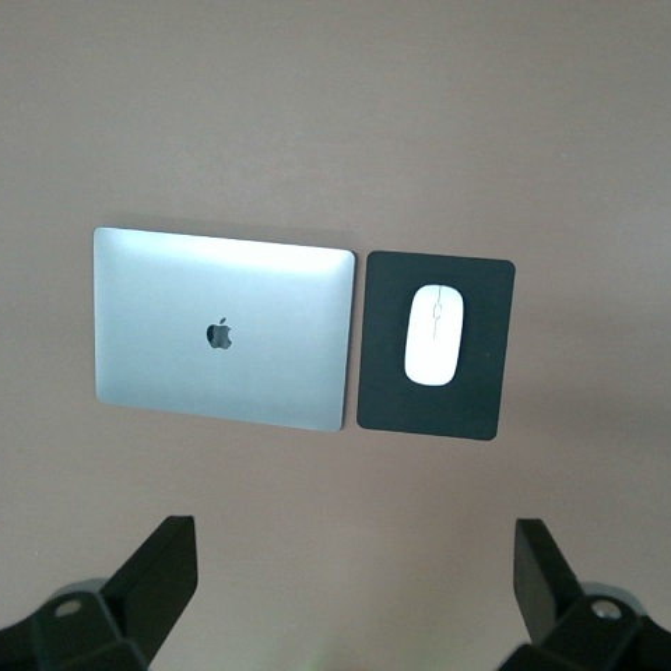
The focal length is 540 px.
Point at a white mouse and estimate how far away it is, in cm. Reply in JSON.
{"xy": [435, 315], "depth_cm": 60.0}
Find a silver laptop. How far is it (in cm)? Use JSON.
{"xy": [231, 329], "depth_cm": 62.4}
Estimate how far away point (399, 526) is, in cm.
66.0
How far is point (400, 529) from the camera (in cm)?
66.0
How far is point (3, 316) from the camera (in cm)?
65.1
